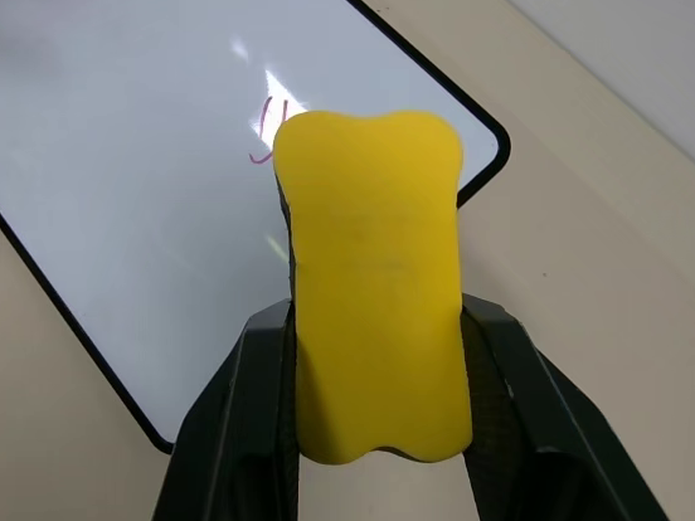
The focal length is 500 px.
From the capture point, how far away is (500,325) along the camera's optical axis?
8.1 cm

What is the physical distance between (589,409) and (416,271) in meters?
0.035

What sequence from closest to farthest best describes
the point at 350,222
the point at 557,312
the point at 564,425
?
the point at 564,425, the point at 350,222, the point at 557,312

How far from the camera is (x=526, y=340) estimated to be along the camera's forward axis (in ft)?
0.256

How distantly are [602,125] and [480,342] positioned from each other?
19.9 cm

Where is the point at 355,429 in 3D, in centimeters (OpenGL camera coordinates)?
(0.1, -2.7, -8.0)

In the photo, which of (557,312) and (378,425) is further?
(557,312)

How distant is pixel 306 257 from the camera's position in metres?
0.088

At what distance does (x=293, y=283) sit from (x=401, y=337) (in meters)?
0.023

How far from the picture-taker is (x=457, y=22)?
0.781 feet

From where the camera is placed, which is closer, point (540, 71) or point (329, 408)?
point (329, 408)

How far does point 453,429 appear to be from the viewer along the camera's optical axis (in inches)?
3.18

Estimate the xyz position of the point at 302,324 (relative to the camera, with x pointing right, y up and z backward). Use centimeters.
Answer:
(-0.8, -1.1, -8.5)

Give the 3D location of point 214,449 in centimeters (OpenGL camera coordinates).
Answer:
(-1.6, -2.3, -6.0)

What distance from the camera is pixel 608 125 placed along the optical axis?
0.776 ft

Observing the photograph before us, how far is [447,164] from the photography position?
97mm

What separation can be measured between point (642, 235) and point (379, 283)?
0.188 m

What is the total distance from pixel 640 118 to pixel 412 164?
19.5 centimetres

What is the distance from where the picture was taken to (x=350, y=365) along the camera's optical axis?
83mm

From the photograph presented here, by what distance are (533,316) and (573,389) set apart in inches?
6.08

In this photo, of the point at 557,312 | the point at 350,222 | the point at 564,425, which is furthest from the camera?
the point at 557,312

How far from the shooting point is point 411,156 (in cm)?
9.6

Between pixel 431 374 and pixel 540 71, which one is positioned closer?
pixel 431 374
